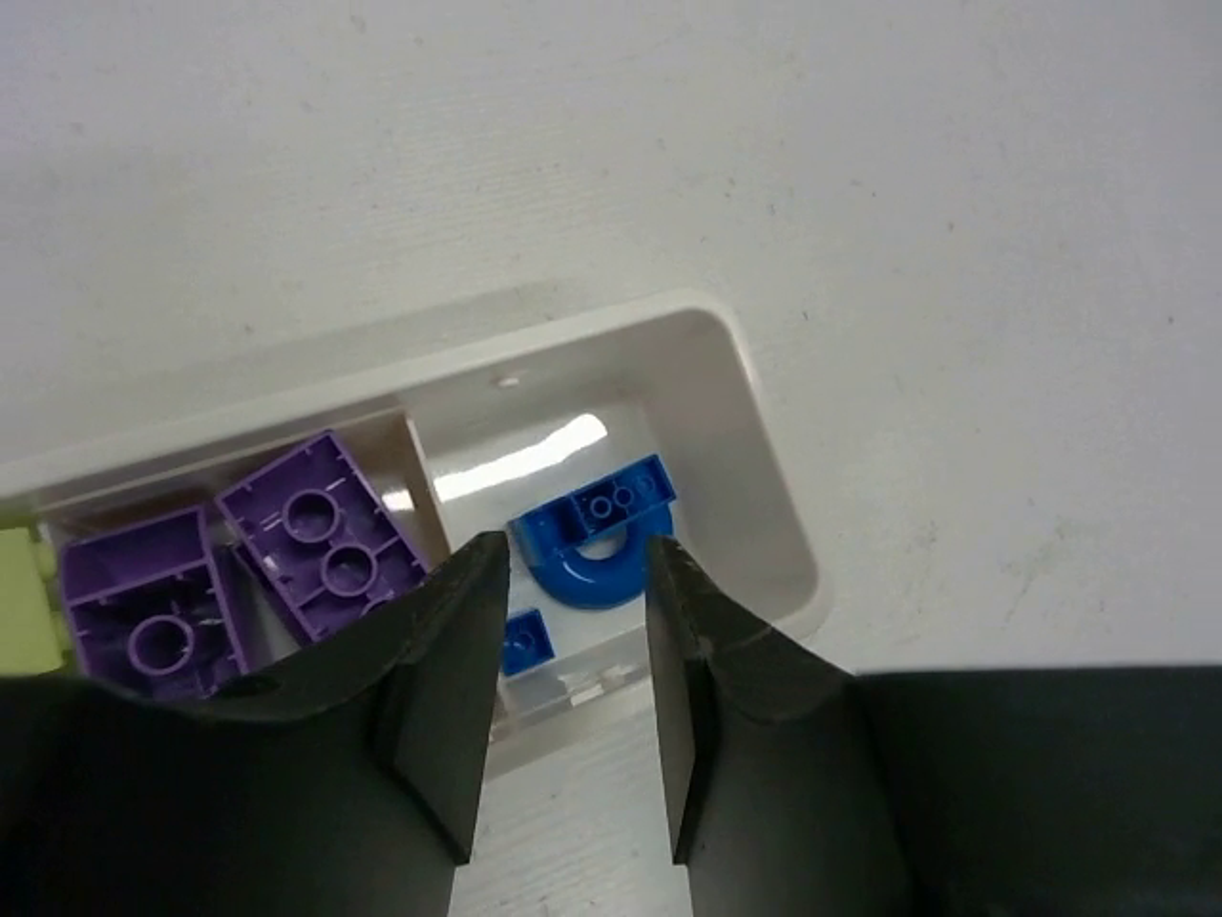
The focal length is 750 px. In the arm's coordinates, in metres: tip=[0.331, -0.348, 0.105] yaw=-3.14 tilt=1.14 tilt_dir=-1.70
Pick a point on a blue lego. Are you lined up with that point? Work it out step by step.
Blue lego: pixel (527, 644)
Going straight down, the gripper lands at: (517, 584)
Error right in the picture ≈ 0.002 m
Error up in the picture ≈ -0.018 m
Picture right, in the arm's axes = (cos(yaw), sin(yaw)) = (cos(-3.14), sin(-3.14)) = (-1.000, -0.002)
Picture up, in the arm's axes = (-sin(yaw), cos(yaw)) = (0.002, -1.000)
Move = error right × picture right + error up × picture up = 0.002 × (-1.000, -0.002) + (-0.018) × (0.002, -1.000) = (-0.002, 0.018) m
New position = tip + move = (0.331, -0.348) + (-0.002, 0.018) = (0.329, -0.330) m
Length of the move = √((-0.002)² + 0.018²) = 0.018 m
Lined up (within 0.02 m)? 0.018 < 0.02, so yes
